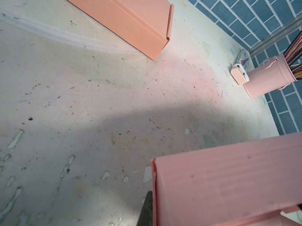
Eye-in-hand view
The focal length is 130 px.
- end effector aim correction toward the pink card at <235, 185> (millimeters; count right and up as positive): (43, 29)
